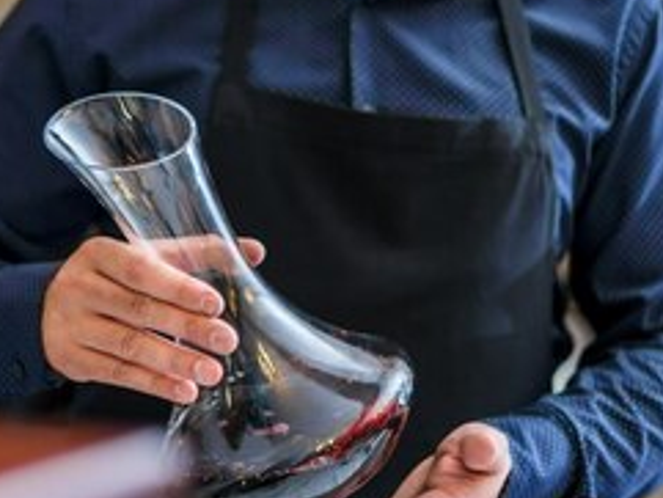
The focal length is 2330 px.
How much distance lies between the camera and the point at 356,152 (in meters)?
1.75

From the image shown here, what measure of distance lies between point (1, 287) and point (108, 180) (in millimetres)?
386

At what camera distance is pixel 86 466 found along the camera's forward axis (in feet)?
1.32

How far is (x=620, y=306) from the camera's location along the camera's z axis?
6.01 feet

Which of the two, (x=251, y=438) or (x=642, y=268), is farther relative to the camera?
(x=642, y=268)

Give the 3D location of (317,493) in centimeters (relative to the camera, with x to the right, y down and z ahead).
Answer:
(-1, 15, 139)

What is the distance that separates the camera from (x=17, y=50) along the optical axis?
1.80 meters

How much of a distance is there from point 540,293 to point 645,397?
11cm

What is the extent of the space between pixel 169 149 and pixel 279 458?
0.19m

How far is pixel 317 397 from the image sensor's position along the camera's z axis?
1350 mm

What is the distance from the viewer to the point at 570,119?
5.86 ft

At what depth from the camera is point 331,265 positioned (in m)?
1.74

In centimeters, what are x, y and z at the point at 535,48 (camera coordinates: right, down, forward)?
(16, -16, 181)

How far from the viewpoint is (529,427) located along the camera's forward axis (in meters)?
1.64

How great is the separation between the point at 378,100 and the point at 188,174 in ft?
1.71

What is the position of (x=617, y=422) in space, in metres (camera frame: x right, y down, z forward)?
(0.21, 0.13, 1.71)

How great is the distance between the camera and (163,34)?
1793 millimetres

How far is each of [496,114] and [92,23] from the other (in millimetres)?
320

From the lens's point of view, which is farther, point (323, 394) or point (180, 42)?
point (180, 42)

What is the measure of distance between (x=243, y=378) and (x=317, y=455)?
70 mm
